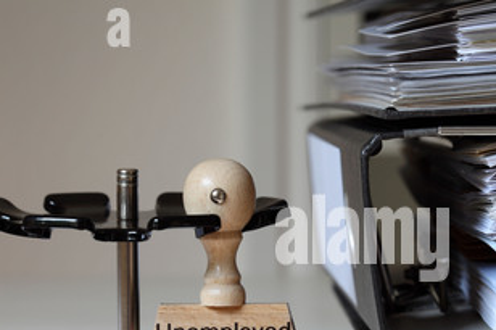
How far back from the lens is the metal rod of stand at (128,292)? ~0.823 m
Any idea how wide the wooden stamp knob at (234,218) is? ~0.027 m
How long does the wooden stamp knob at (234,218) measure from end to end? ~0.067 m
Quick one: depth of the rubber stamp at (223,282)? ~0.801 m
